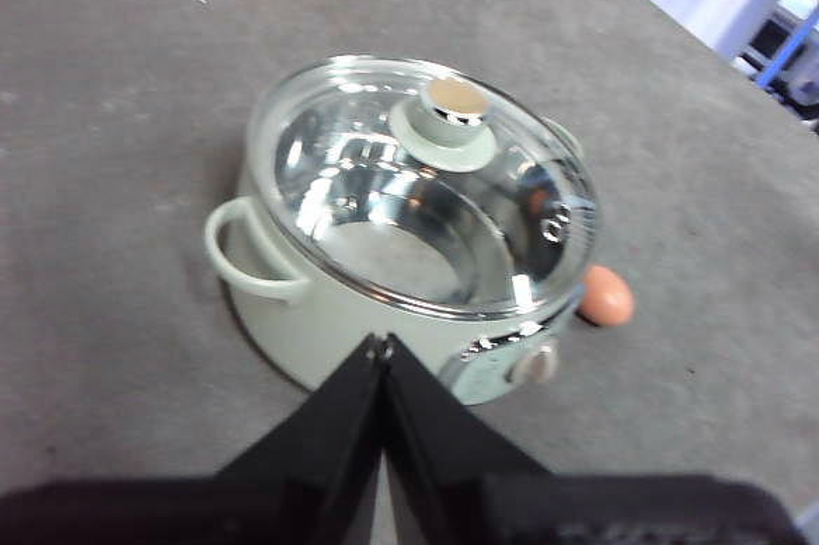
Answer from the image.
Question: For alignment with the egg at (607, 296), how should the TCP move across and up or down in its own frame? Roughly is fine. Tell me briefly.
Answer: Move 0.19 m to the right and 0.16 m down.

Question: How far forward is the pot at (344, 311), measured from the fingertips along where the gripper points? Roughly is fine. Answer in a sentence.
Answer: The remaining forward travel before the fingers are even with the pot at (344, 311) is 0.20 m.

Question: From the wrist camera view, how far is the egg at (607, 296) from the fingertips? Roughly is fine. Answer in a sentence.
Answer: Measured at the fingertips, my distance to the egg at (607, 296) is 0.43 m.

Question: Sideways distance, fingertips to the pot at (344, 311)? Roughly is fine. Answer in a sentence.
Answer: Lining my fingers up with the pot at (344, 311) takes a sideways move of 0.02 m to the left.

